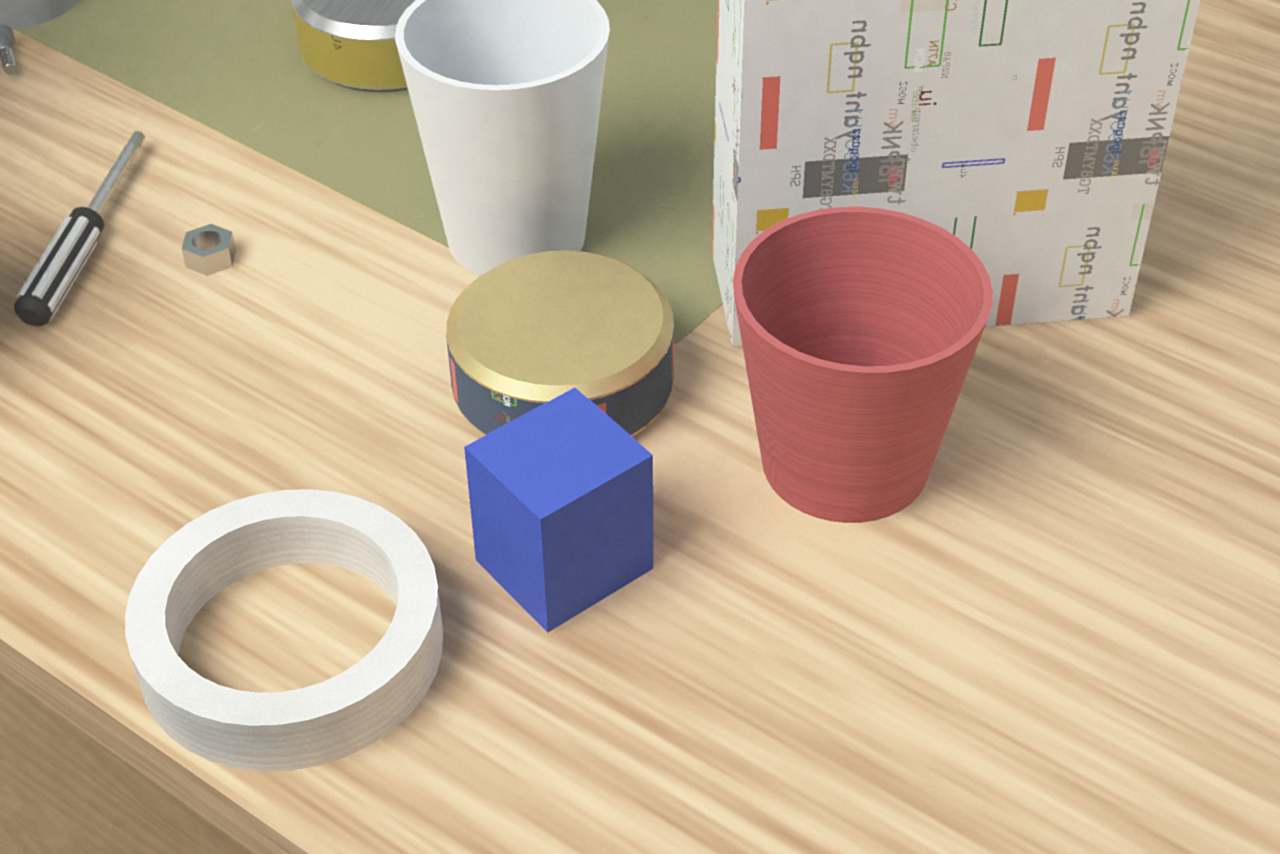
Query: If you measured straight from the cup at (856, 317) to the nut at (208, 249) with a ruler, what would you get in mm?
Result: The direct distance between the cup at (856, 317) and the nut at (208, 249) works out to 270 millimeters.
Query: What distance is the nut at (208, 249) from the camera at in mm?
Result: The camera is separated from the nut at (208, 249) by 773 millimeters.
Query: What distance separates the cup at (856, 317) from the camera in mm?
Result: Relative to the camera, the cup at (856, 317) sits at a depth of 691 millimeters.
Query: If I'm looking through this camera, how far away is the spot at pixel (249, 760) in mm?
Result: The camera is separated from the spot at pixel (249, 760) by 595 millimeters.
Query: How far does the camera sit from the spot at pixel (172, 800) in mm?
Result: From where the picture was taken, the spot at pixel (172, 800) is about 1589 millimeters away.
